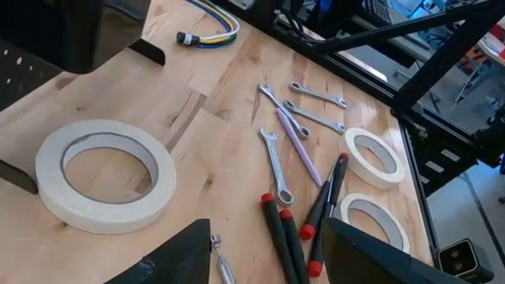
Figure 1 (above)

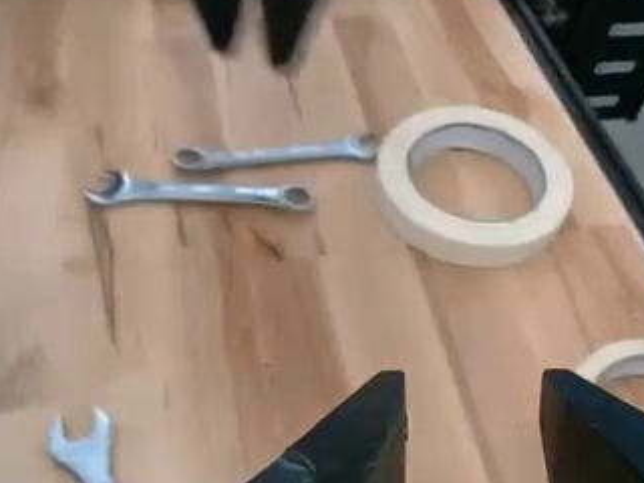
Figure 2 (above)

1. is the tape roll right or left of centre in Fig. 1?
Left
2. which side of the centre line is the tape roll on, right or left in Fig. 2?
Right
